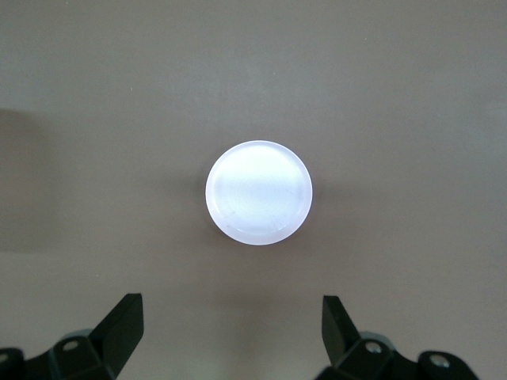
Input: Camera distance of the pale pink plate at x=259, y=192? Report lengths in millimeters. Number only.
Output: 541
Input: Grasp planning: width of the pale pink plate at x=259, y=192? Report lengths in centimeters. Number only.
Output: 18.6
